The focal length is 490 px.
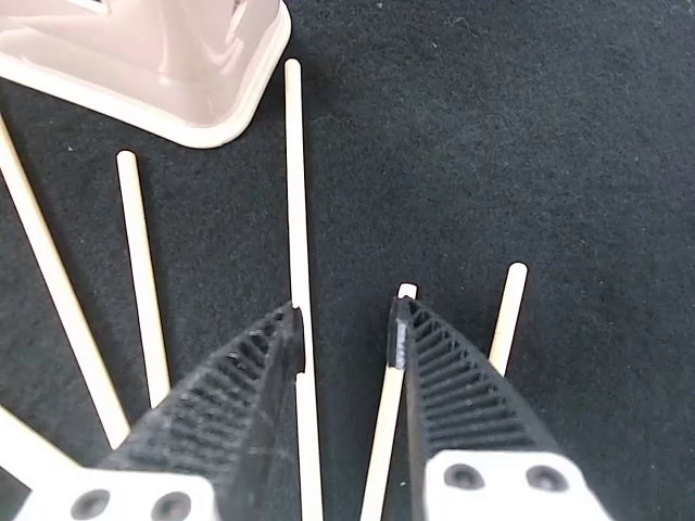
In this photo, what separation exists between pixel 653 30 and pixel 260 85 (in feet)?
0.54

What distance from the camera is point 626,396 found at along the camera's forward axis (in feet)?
0.53

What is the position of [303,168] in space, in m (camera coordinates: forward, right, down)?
(0.175, -0.013, -0.030)

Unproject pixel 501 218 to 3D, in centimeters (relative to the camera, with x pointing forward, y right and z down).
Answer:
(17.6, 5.7, -1.3)

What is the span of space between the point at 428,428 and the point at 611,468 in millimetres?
97

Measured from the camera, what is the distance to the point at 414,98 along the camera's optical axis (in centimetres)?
18.7

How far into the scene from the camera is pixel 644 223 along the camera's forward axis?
0.593 ft

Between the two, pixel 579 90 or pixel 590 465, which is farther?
pixel 579 90

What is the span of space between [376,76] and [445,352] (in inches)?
4.53

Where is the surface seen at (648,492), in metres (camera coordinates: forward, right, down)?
(0.155, 0.097, 0.075)

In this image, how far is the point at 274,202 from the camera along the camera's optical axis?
17.0 cm

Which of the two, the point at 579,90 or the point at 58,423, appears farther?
the point at 579,90

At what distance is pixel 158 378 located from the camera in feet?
0.49

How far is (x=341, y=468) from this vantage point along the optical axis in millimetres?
148

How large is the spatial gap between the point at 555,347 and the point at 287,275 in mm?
93

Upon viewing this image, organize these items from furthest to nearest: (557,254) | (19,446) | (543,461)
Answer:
(557,254) > (19,446) > (543,461)

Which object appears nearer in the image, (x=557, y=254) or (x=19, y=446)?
(x=19, y=446)

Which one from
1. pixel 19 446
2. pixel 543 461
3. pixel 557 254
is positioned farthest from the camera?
pixel 557 254

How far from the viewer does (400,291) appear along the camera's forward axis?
0.17 metres

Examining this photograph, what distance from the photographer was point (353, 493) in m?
0.15

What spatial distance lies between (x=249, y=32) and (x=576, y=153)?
4.94 inches

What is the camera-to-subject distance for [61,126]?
0.17m

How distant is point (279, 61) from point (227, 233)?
0.07m
